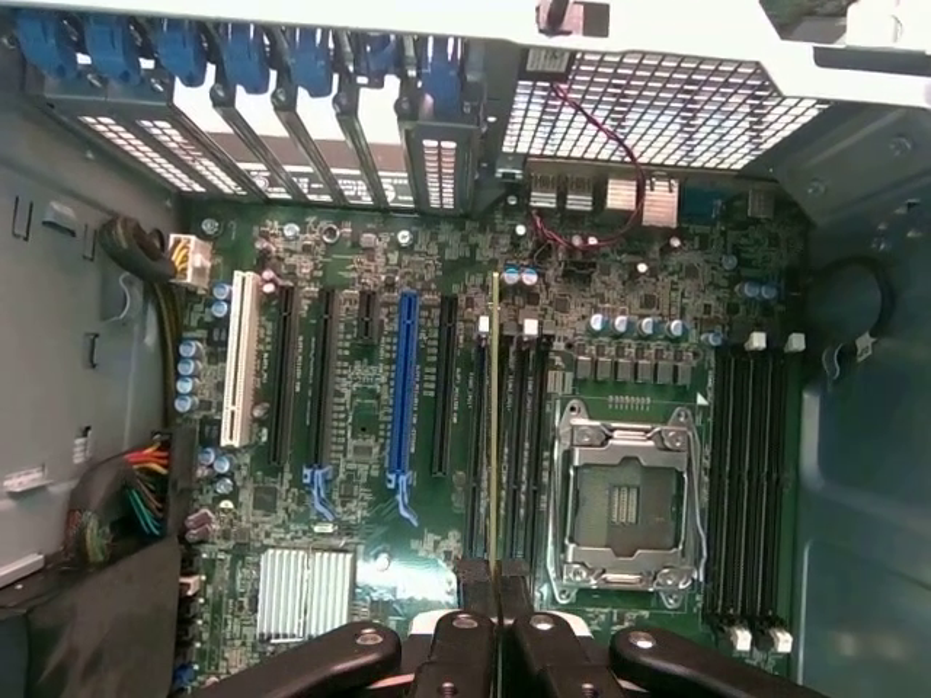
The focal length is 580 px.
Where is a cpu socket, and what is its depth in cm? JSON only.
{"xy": [621, 493], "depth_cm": 29.4}
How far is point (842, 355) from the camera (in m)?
0.27
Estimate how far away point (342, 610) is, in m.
0.28
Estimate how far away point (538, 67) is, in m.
0.17
